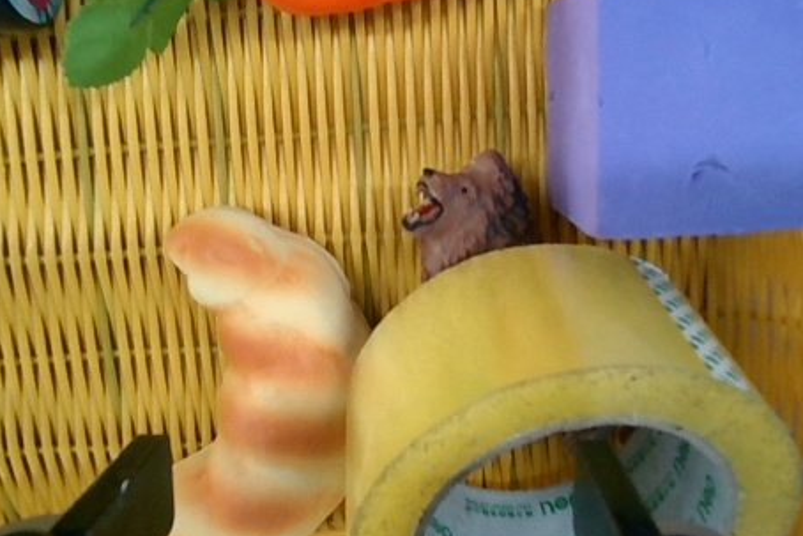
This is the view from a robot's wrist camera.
Query: A stop to keep the purple block at x=697, y=78 from being shoved away by the gripper should go on which side of the purple block at x=697, y=78, left or right, in the camera's view?
A) left
B) right
Result: B
Query: Would the horizontal pixel coordinate of the centre be smaller than that of the tape?
A) no
B) yes
Result: B
Query: The arm sets a ruler down so it separates the tape from the purple block at x=697, y=78. Which side of the ruler is the purple block at x=697, y=78 on in the image, left or right?
A) right
B) left
Result: A
Query: If this image were a map with north pointing down, which of the purple block at x=697, y=78 or the tape would lie further north?
A) the purple block
B) the tape
Result: B
